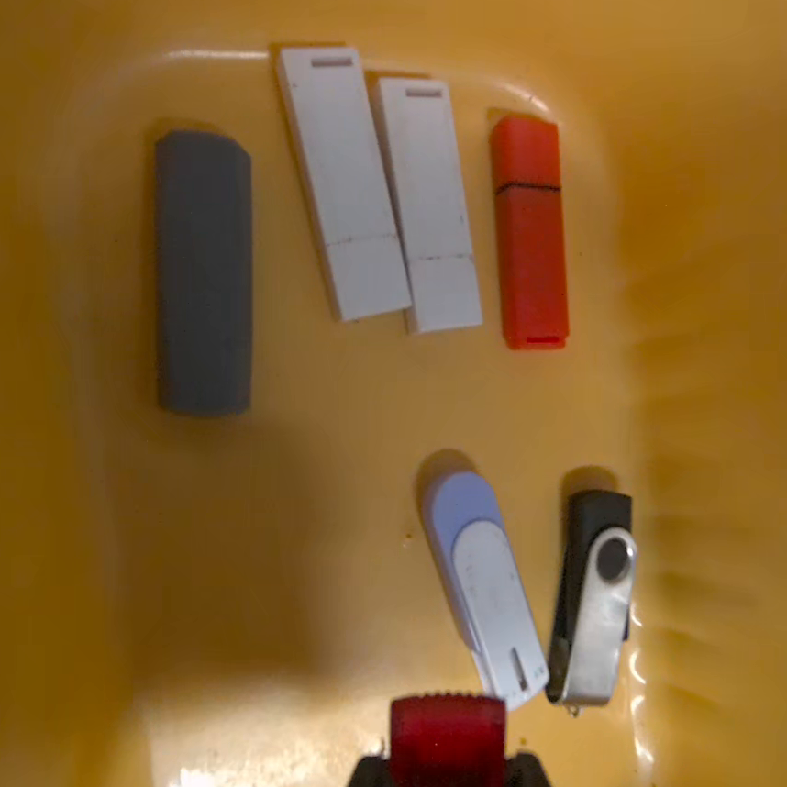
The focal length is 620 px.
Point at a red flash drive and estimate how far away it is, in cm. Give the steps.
Pixel: (447, 726)
Opposite edges: (389, 770), (503, 774)
Size in pixels = √((503 - 389)² + (774 - 770)²) = 114 px
True size ≈ 1.5 cm
Depth = focal length × true size / size in pixels = 620 × 1.5 / 114 = 8.2 cm
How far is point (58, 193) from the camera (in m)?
0.124
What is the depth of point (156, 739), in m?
0.134
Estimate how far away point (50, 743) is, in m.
0.100
